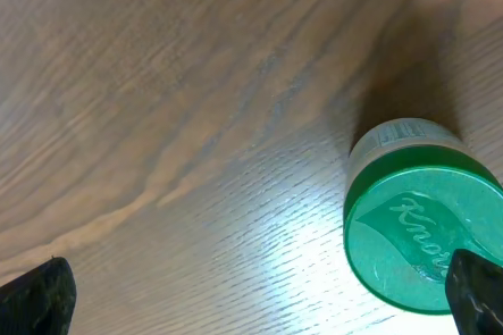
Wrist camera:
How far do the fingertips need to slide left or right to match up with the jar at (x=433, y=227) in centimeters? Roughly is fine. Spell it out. Right by seven centimetres.
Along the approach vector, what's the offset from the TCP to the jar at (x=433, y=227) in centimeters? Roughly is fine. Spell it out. Four centimetres.
